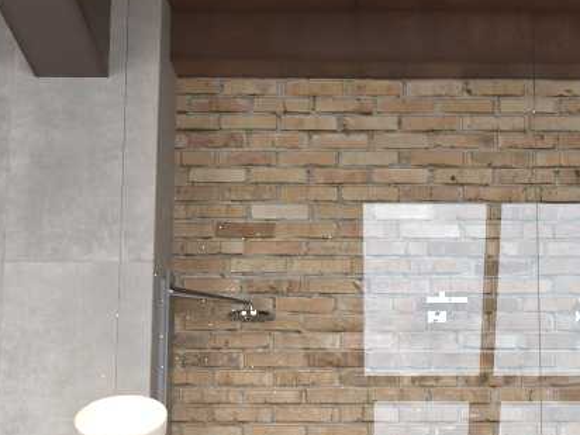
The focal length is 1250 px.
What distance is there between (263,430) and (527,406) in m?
0.87

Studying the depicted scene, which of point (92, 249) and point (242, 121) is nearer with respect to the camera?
point (242, 121)

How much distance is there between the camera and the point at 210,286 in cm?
423

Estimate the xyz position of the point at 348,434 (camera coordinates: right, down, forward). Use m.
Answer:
(0.19, 0.71, 4.07)

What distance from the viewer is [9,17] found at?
187 inches

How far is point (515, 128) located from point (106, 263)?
169cm

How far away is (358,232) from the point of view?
13.9 feet

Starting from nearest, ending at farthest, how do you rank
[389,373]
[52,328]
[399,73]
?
[389,373] < [399,73] < [52,328]

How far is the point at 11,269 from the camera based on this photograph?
16.2 ft

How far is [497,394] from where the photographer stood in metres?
4.07

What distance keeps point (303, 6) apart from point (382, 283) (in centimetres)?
102

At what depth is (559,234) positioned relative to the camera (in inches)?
165

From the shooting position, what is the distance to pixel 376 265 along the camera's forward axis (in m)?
4.21

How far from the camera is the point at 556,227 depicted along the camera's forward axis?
420cm

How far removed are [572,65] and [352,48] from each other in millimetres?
766

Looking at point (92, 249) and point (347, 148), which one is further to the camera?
point (92, 249)

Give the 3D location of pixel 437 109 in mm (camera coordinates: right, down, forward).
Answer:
(509, -373, 4337)

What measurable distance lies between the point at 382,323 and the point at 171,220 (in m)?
0.80

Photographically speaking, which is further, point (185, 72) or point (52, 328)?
point (52, 328)

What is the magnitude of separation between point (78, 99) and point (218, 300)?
130cm

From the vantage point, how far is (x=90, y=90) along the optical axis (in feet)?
16.8

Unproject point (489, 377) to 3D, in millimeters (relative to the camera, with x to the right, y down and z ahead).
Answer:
(660, 530, 4081)

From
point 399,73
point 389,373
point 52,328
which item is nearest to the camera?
point 389,373
